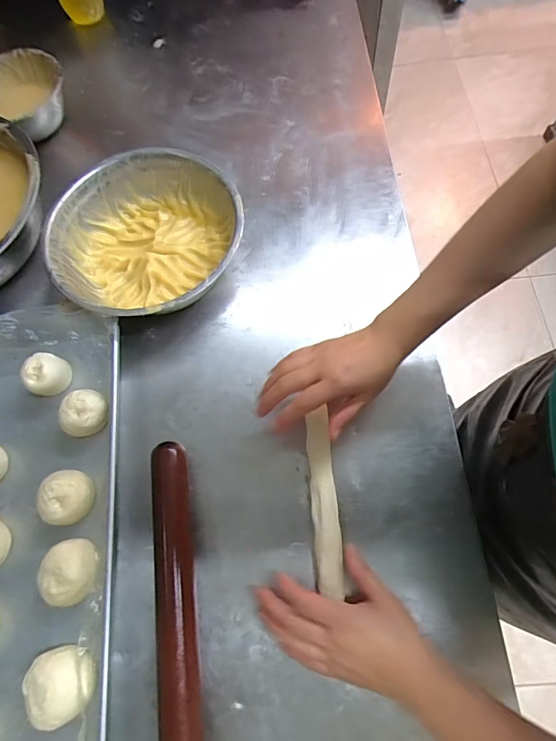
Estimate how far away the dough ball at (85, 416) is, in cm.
49.4
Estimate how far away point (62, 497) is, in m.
0.44
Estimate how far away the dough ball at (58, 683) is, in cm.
39.8
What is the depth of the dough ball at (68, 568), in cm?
43.4
